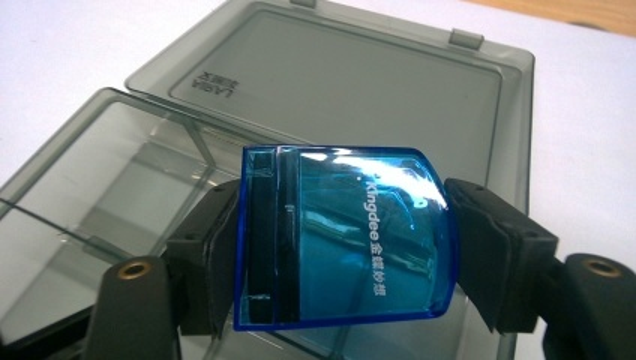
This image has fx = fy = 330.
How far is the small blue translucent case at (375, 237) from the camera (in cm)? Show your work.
Actual span ≈ 5.2 cm
Edge pixels: (239, 237), (455, 237)
Apparent span = 455 − 239 = 216 px
Distance from the camera = focal length × actual span / apparent span = 330 × 5.2 / 216 = 7.9 cm
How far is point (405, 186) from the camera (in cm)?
8.4
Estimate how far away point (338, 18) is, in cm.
23.7
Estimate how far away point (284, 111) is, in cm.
19.6
